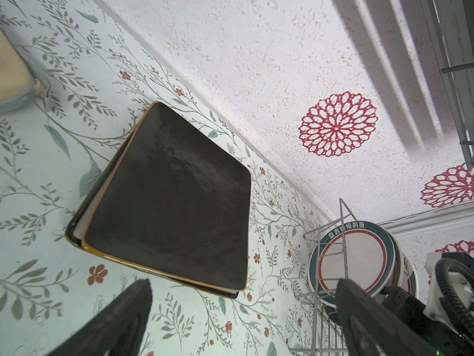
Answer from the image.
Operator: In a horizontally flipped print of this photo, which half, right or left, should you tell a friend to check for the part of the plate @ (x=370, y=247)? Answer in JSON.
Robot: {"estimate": "left"}
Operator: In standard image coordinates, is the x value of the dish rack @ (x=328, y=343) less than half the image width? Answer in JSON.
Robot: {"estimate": "no"}
